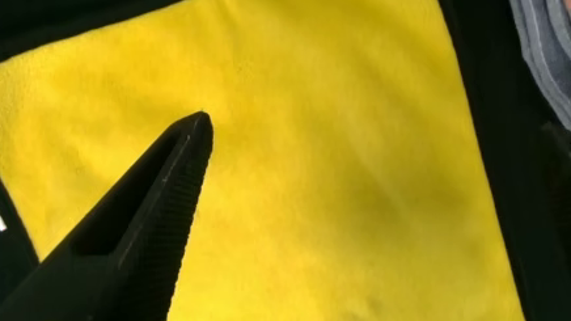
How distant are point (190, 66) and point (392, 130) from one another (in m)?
0.124

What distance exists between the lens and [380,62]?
24.5cm

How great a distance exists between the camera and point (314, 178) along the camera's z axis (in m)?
0.258

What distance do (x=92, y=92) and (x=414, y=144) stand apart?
0.192 m

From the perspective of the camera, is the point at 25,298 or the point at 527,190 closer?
the point at 25,298

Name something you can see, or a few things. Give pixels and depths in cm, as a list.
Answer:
- yellow towel (299, 170): 25.8 cm

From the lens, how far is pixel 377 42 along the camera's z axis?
0.244 m

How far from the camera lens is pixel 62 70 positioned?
0.842ft

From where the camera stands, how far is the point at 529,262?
0.262m

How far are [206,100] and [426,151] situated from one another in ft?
0.443

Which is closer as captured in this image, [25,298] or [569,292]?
[25,298]

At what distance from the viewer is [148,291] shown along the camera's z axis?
88 millimetres

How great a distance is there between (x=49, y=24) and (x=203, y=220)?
0.141 meters

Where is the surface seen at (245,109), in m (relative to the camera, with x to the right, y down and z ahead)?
(-0.023, -0.030, 0.254)

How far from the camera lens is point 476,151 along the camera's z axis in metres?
0.252

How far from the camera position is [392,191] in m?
0.256

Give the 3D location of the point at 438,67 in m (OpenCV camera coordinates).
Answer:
(0.091, -0.056, 0.245)
